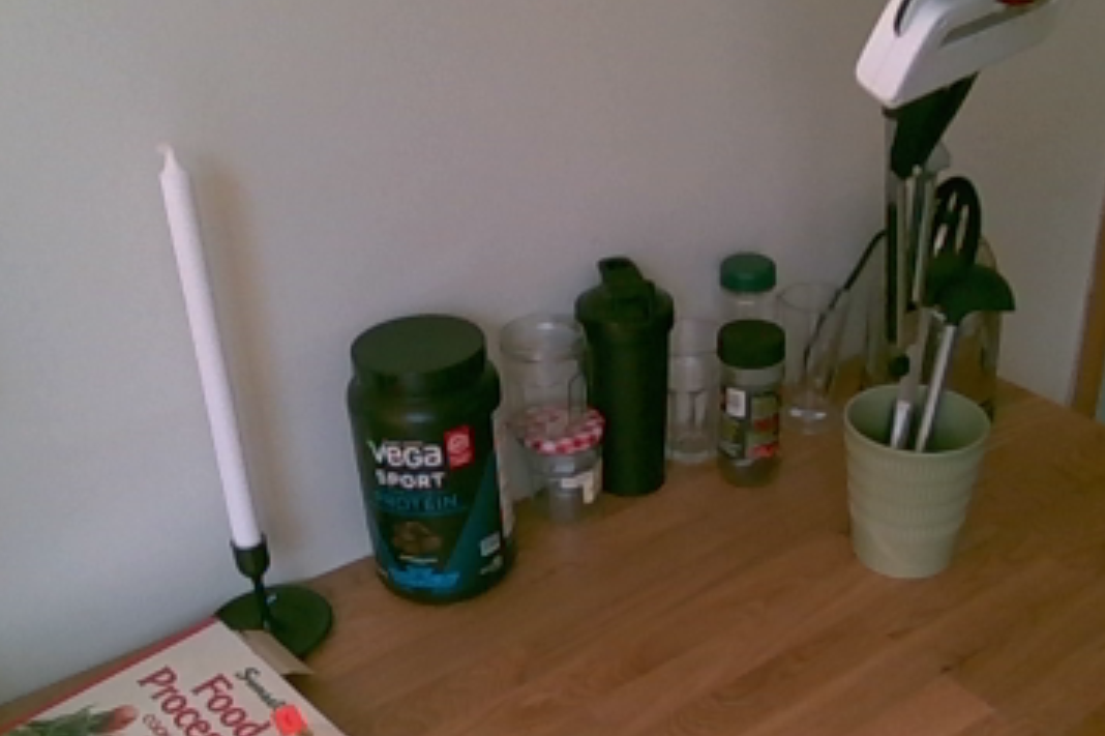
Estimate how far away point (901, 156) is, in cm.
90.9
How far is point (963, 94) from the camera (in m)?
0.874
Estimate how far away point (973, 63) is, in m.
0.829
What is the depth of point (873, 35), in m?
0.775
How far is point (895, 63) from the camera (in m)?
0.771
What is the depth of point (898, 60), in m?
0.769
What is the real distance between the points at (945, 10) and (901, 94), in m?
0.059
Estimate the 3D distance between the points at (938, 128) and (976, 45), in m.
0.084
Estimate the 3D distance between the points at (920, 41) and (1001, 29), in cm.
9.8
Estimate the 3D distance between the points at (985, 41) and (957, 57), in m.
0.028
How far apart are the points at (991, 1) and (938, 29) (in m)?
0.051
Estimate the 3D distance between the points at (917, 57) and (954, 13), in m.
0.033
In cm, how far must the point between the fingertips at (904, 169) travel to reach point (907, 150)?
2.6
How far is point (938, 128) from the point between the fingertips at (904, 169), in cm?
4.6
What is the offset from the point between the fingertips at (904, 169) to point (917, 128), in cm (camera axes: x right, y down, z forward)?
0.0, -2.0, -4.3
